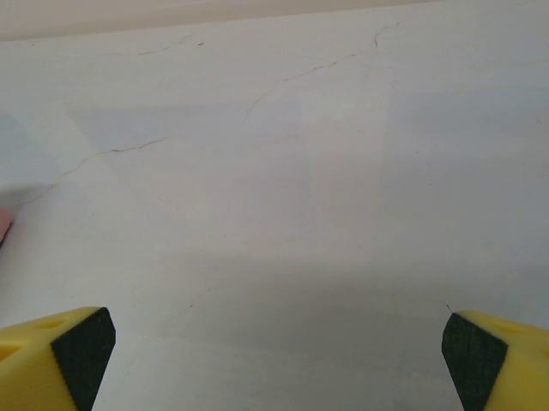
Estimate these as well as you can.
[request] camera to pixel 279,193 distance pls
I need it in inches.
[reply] The depth is 8.6in.
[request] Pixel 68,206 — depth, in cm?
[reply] About 24.5cm.
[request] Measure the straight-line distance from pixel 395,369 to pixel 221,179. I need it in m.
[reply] approx 0.155m
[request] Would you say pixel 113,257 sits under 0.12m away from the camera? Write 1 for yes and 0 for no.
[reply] 0
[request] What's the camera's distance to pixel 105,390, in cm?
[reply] About 15.9cm.
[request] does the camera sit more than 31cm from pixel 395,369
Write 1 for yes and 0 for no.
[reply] 0
